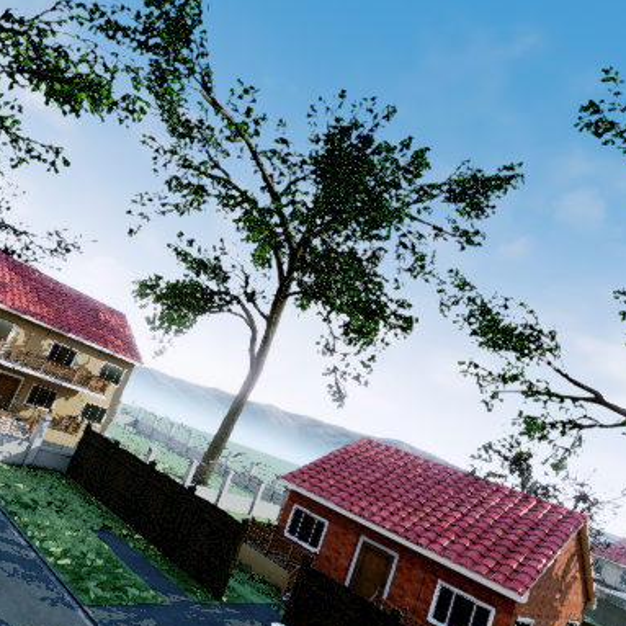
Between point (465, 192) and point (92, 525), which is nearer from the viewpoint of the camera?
point (92, 525)

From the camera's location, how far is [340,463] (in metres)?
25.6

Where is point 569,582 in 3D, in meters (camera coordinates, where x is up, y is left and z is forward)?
(-10.95, -10.22, 22.61)

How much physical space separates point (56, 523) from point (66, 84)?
46.1 feet

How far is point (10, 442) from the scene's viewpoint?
21898 mm

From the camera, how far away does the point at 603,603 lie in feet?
182

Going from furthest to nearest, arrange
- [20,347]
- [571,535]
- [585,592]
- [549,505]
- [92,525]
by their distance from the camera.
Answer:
[20,347] > [585,592] > [549,505] > [571,535] > [92,525]

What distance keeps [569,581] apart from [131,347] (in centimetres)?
2944

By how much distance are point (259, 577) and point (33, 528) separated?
898 centimetres

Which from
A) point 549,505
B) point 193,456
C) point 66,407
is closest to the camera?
point 549,505

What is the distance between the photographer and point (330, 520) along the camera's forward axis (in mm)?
22519

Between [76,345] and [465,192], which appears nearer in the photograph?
[76,345]

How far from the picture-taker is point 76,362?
33976 millimetres

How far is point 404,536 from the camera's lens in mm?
20038

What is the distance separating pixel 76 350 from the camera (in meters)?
33.9

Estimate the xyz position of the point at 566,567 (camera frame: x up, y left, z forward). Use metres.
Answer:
(-10.06, -9.81, 21.96)

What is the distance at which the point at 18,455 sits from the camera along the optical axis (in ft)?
73.0

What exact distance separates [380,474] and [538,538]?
676cm

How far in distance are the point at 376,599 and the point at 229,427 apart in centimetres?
2210

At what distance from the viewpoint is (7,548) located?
13.9 m

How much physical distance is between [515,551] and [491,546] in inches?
31.0

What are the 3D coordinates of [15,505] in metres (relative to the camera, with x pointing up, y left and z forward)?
(-6.86, 10.57, 17.48)
